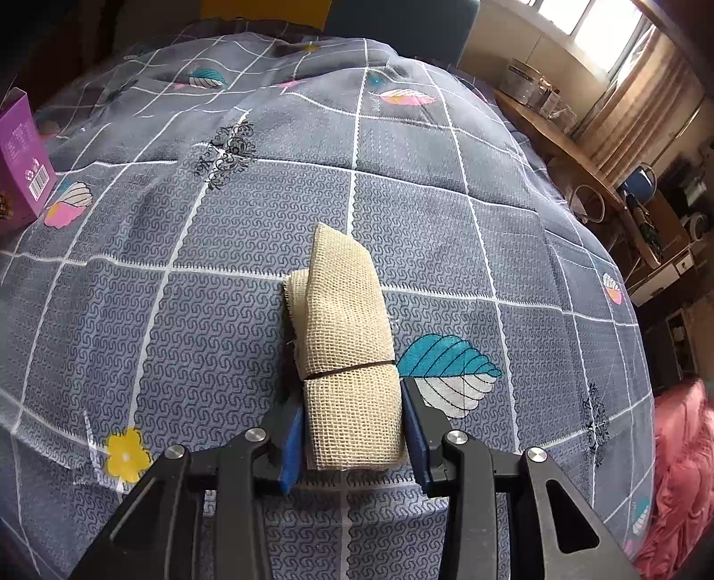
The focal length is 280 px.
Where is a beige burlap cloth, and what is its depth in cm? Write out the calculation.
Pixel: (335, 300)
Edges: (295, 353), (392, 340)
Size in the image = sqrt((392 - 295)**2 + (353 - 340)**2) = 98 px
Real size ~ 4.0 cm
Distance from the camera = focal length * real size / size in the image = 280 * 4.0 / 98 = 11.4 cm
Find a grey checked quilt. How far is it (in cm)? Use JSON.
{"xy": [199, 155], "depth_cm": 15.7}
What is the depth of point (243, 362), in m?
0.122
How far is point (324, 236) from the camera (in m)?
0.118
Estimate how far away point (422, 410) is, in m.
0.093
